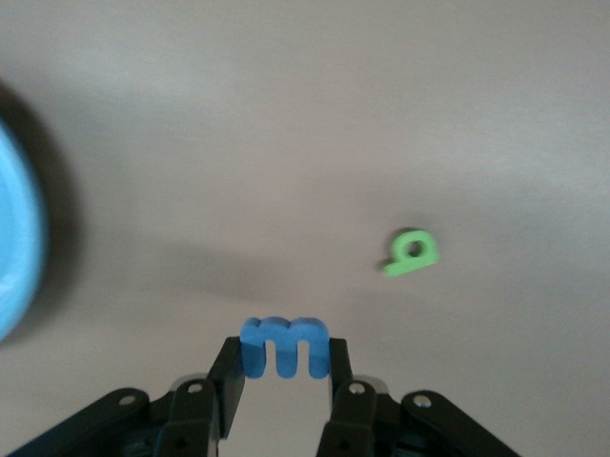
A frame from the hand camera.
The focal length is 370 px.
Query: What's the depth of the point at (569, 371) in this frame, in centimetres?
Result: 24.4 centimetres
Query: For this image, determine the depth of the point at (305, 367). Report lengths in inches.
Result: 9.8 inches
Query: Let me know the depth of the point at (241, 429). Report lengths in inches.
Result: 10.4 inches
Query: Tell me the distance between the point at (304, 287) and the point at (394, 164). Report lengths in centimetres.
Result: 9.4 centimetres
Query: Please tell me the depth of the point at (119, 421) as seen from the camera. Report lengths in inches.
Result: 3.9 inches
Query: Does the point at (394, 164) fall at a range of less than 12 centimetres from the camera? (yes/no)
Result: No
